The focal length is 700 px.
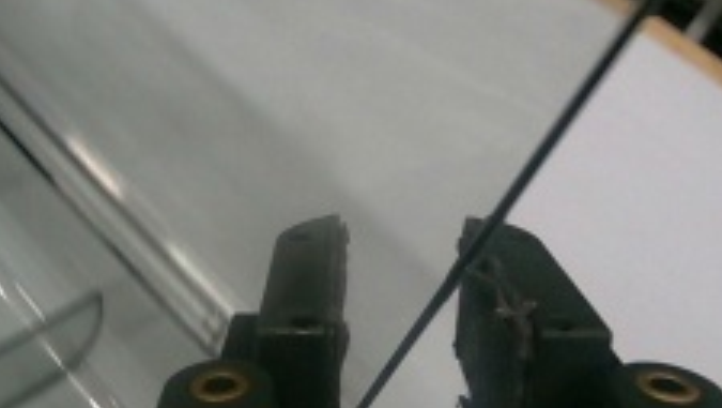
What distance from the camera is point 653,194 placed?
279 mm

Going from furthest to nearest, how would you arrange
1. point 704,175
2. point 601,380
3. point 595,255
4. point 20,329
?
point 704,175
point 595,255
point 20,329
point 601,380

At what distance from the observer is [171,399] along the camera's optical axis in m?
0.066

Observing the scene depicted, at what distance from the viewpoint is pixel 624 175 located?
282 mm

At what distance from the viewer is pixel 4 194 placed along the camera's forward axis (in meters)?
0.172

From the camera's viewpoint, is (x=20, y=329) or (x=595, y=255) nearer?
(x=20, y=329)

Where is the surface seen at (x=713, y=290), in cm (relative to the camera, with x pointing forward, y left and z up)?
(25.1, -12.5, -3.1)

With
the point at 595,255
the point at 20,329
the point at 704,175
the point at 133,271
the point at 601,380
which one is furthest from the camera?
the point at 704,175

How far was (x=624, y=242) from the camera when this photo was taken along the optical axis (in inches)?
10.00

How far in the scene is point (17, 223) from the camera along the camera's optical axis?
17.7 centimetres

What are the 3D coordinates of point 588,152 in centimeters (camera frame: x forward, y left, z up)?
(28.5, -9.1, 2.0)

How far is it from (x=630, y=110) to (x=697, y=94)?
5.2cm

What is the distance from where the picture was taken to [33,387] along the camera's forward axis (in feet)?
0.510

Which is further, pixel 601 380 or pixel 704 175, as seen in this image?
pixel 704 175

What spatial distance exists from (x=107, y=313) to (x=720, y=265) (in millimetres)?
218

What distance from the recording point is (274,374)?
74 mm

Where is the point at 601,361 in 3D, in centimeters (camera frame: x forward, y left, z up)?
(7.5, -2.6, -1.7)

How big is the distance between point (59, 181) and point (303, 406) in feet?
0.294

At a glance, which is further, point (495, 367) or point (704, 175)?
point (704, 175)

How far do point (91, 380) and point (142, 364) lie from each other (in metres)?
0.012

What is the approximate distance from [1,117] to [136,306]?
55mm

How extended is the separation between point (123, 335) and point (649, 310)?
169 millimetres

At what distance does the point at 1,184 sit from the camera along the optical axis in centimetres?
16.9
